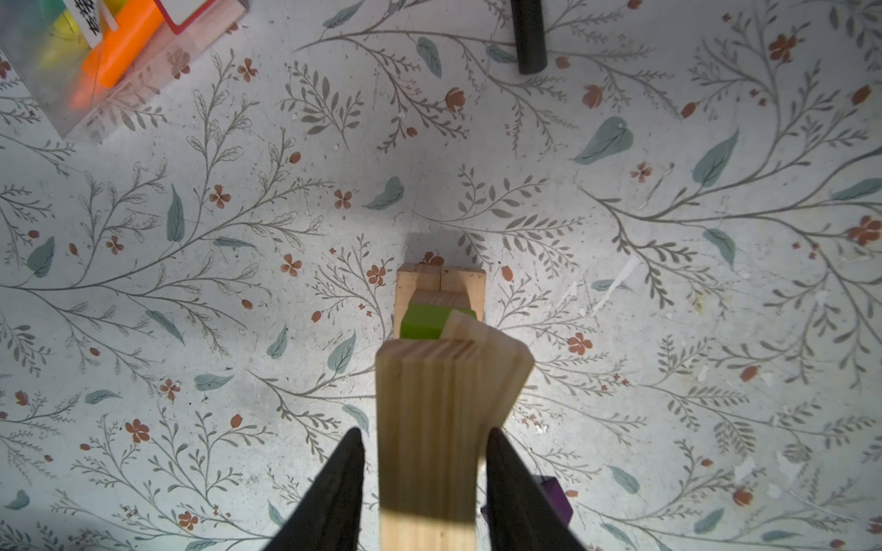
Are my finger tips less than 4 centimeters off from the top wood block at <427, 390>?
Yes.

